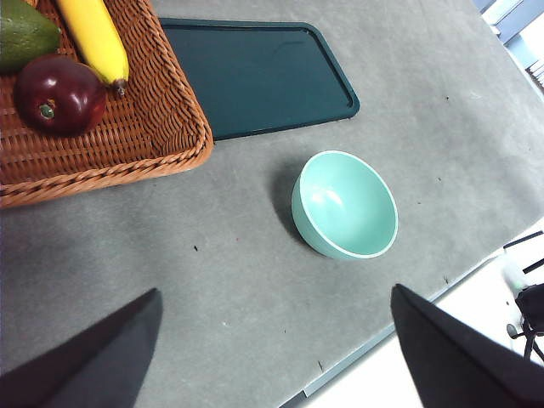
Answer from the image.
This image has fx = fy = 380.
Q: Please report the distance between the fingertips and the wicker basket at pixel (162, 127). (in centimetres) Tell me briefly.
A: 28.0 centimetres in a straight line.
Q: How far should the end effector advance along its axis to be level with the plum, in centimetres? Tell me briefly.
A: 19.4 centimetres.
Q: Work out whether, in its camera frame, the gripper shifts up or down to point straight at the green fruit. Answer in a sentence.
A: Shift up.
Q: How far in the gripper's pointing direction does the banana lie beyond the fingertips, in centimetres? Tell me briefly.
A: About 26.6 centimetres, forward only.
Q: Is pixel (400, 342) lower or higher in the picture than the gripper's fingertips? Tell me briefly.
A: Pixel (400, 342) is lower in the picture.
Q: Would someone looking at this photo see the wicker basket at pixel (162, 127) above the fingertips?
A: Yes.
